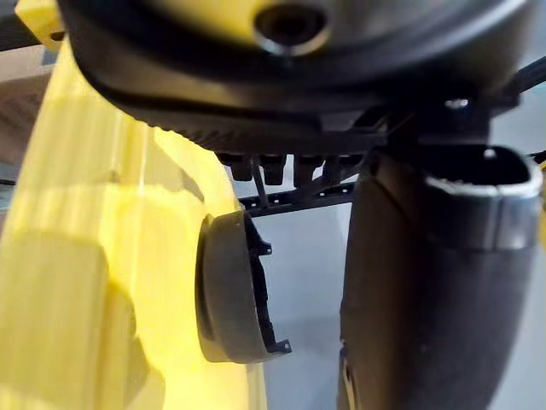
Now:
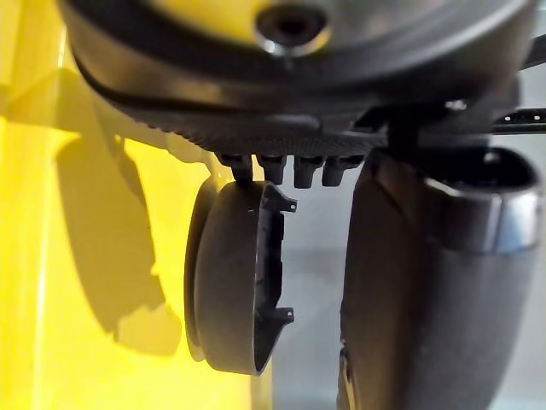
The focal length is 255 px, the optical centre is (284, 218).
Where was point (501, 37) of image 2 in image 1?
on the gripper
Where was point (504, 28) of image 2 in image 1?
on the gripper
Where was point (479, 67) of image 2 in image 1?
on the gripper
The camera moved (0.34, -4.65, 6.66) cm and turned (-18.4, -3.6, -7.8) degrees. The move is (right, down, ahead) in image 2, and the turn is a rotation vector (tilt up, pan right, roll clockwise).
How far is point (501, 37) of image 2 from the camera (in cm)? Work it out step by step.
In image 1: it moves with the camera, so can't triangulate
Depth by eye ≈ 4.1 cm
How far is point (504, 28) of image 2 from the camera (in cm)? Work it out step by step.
In image 1: it moves with the camera, so can't triangulate
Depth by eye ≈ 4.0 cm
